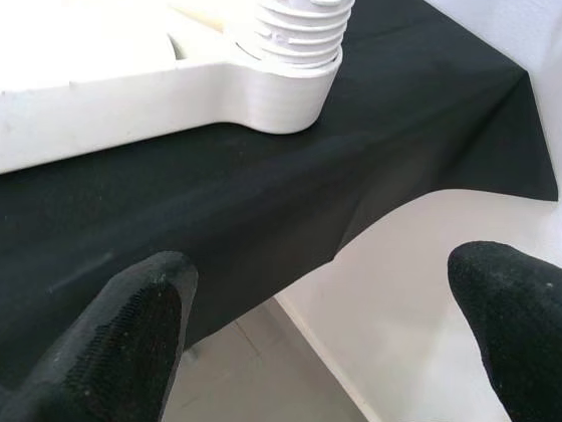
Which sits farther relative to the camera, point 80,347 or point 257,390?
point 257,390

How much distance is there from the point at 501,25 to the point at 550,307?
0.37 meters

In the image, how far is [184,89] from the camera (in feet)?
0.66

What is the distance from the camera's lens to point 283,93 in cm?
21.4

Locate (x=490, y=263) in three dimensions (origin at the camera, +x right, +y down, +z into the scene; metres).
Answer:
(0.044, 0.011, 0.085)

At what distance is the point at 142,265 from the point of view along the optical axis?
0.292 feet

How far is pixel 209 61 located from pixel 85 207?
8.7 cm

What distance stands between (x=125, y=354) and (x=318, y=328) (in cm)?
81.9

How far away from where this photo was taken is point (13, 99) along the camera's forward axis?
0.493 ft

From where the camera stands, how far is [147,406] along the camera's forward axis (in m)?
0.07

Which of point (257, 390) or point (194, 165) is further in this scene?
point (257, 390)

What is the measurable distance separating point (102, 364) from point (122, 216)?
0.13 m

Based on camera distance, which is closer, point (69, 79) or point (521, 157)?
point (69, 79)

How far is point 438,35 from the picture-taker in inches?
14.32

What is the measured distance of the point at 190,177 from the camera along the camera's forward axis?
0.21 metres

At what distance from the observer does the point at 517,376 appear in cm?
7.2

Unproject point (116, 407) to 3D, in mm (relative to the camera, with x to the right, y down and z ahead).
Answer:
(-25, 30, 63)

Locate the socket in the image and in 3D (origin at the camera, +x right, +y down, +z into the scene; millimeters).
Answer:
(289, 56), at (4, -73, 196)
